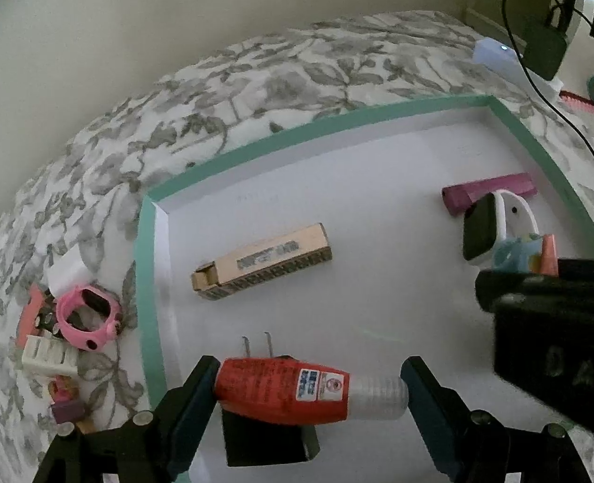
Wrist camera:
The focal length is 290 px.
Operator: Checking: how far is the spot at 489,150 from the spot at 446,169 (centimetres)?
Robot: 5.1 centimetres.
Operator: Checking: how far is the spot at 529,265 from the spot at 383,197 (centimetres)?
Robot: 10.4 centimetres.
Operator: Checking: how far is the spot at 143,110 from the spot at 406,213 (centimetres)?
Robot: 36.0 centimetres.
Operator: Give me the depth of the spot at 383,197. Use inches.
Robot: 7.2 inches.
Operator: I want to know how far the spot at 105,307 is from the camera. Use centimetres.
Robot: 18.0 centimetres.
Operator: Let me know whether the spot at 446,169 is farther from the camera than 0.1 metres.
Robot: Yes.
